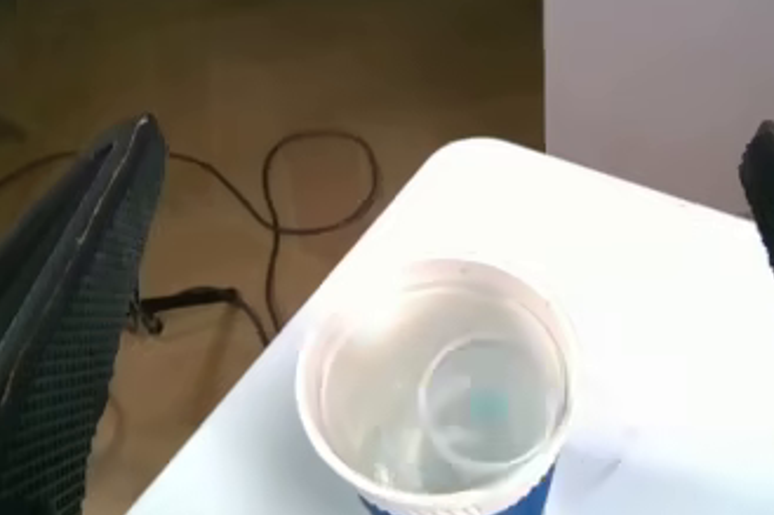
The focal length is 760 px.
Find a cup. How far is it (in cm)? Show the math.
Pixel: (434, 368)
Endpoints: (298, 369), (560, 447)
Apparent size = sqrt((560 - 298)^2 + (447 - 369)^2) = 273 px
True size: about 7.2 cm
Depth = focal length * true size / apparent size = 760 * 7.2 / 273 = 20.0 cm
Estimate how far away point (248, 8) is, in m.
2.04
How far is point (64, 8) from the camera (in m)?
2.20
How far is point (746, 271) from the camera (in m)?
0.31
